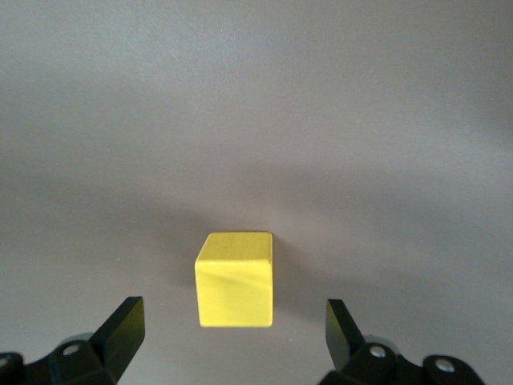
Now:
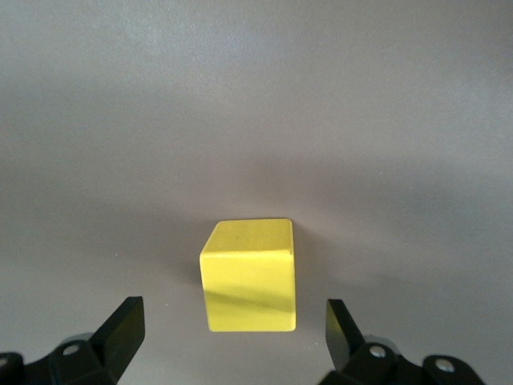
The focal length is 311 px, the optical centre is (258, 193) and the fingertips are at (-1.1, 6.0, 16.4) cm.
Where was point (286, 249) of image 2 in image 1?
[266, 258]
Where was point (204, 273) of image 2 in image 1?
[198, 277]
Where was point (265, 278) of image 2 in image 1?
[248, 283]
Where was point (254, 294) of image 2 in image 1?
[239, 296]
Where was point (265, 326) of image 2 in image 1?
[247, 321]
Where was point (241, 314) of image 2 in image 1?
[228, 312]
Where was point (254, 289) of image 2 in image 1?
[239, 292]
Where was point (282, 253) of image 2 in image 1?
[262, 262]
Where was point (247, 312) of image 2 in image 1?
[232, 310]
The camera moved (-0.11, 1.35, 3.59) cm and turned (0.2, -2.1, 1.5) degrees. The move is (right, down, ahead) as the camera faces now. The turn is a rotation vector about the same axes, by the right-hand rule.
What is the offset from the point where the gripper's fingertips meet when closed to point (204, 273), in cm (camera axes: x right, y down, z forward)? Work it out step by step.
Match in image 1: (198, 277)
Lens distortion: small
Corrected for the turn = (198, 277) rotated by (-0.2, 2.1, -1.5) degrees = (212, 279)
Disparity in x = 212 - 204 = 8 px, too small to triangulate
Depth ≈ 16.2 cm
Right of the camera = (x - centre x) · depth / focal length = (204 - 258) · 16.2 / 311 = -2.8 cm
Down from the camera = (y - centre y) · depth / focal length = (273 - 193) · 16.2 / 311 = 4.2 cm
Offset = (right, down, depth) - fingertips = (-2.8, 4.2, 16.2) - (-1.1, 6.0, 16.4) = (-1.7, -1.8, -0.2) cm
Between the fingers? no
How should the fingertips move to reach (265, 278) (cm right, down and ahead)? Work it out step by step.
Match in image 1: (248, 283)
Lens distortion: small
Corrected for the turn = (248, 283) rotated by (-0.2, 2.1, -1.5) degrees = (262, 284)
Disparity in y = 284 - 278 = 6 px, too small to triangulate
Depth ≈ 16.0 cm
Right of the camera = (x - centre x) · depth / focal length = (265 - 258) · 16.0 / 311 = 0.4 cm
Down from the camera = (y - centre y) · depth / focal length = (278 - 193) · 16.0 / 311 = 4.4 cm
Offset = (right, down, depth) - fingertips = (0.4, 4.4, 16.0) - (-1.1, 6.0, 16.4) = (1.5, -1.6, -0.4) cm
Between the fingers? maybe
